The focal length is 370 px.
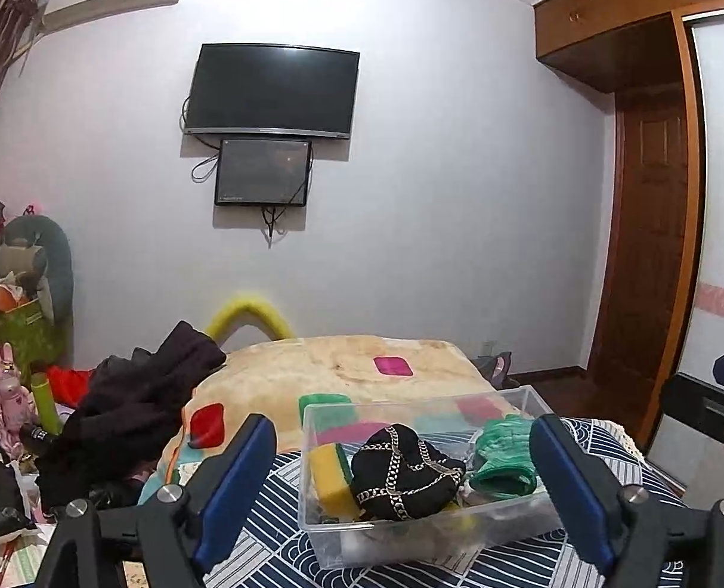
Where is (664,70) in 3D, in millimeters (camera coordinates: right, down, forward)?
(1613, -1326, 1228)

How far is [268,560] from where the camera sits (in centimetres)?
24.9

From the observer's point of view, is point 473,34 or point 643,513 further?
point 473,34

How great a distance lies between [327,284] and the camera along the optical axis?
1686 millimetres

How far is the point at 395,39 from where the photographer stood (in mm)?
1505

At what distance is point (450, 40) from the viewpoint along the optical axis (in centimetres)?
156.3

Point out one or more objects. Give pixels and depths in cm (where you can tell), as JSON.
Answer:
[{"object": "clear plastic bin", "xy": [523, 523]}, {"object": "metal chain", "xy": [404, 473]}, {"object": "yellow sponge", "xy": [329, 476], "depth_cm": 26.6}, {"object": "beige blanket", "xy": [344, 371], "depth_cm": 84.0}]

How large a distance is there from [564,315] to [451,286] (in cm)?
89.7

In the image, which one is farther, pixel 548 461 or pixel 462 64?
pixel 462 64

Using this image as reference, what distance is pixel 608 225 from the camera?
198.8cm

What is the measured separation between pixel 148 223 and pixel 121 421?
3.560 ft

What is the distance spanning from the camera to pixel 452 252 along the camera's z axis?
181.4 centimetres

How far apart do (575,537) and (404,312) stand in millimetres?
1754

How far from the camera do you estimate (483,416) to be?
1.297 feet

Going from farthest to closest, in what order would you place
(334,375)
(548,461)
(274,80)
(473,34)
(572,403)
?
(572,403) → (473,34) → (274,80) → (334,375) → (548,461)

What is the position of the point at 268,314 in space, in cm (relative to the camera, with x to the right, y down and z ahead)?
(-42.4, 8.8, 161.7)

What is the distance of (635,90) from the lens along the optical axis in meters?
1.616

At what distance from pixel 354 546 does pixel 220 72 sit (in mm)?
1685
